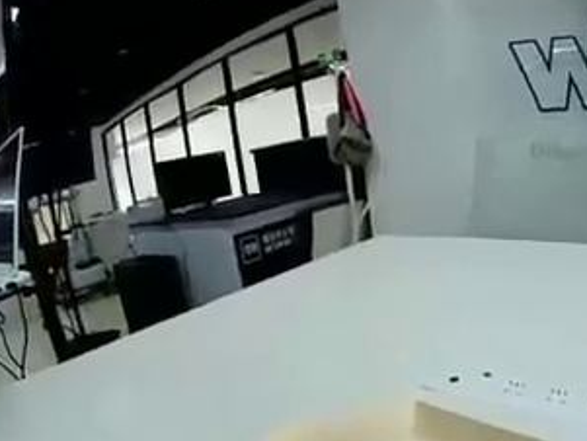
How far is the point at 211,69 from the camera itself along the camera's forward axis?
444.9 centimetres

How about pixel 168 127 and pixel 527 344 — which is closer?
pixel 527 344

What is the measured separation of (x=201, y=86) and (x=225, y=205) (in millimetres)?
2400

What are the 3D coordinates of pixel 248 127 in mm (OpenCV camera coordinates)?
(-468, -987, 4268)

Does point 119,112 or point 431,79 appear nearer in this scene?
point 431,79

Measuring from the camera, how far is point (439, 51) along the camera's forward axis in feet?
7.447

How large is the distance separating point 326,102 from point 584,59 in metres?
2.252

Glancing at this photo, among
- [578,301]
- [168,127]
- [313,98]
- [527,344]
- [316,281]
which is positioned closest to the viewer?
[527,344]

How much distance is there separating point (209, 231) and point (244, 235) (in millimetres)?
208

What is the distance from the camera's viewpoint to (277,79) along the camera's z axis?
3.911m

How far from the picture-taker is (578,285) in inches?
20.06

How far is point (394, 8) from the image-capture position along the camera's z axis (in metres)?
2.357

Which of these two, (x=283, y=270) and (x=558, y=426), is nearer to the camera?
(x=558, y=426)

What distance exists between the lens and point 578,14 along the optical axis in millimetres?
1770

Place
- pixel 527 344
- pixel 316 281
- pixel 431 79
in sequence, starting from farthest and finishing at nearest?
pixel 431 79 → pixel 316 281 → pixel 527 344

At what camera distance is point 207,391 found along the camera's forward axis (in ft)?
1.323

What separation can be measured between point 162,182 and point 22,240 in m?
2.202

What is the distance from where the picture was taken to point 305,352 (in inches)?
18.42

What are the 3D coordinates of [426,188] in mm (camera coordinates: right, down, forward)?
(824, -214, 2477)

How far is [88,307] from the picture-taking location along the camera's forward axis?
3594 mm

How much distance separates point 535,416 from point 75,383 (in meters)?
0.524

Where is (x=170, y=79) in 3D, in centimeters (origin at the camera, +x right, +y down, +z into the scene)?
(-151.7, -180.9, 479.9)

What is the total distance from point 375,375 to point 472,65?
2.384 meters
